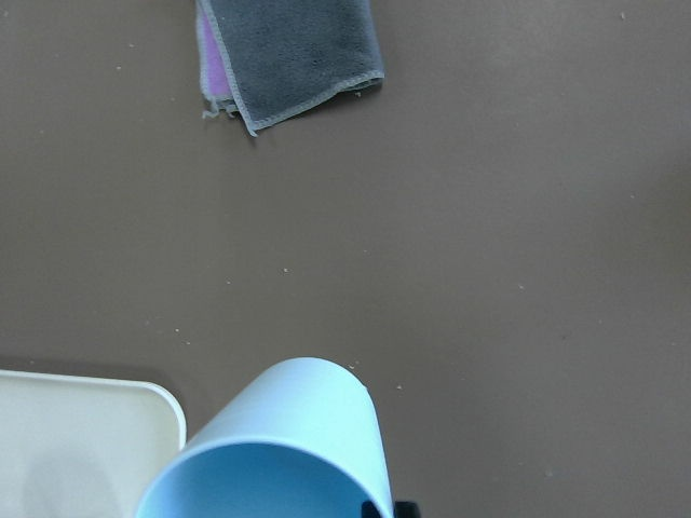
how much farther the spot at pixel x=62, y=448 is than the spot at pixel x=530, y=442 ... 0.052 m
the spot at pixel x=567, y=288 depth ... 0.334 m
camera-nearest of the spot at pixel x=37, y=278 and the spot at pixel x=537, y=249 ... the spot at pixel x=537, y=249
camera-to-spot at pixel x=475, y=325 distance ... 0.343 m
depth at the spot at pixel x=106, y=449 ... 0.384 m
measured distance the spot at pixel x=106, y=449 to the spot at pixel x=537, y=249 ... 0.352 m
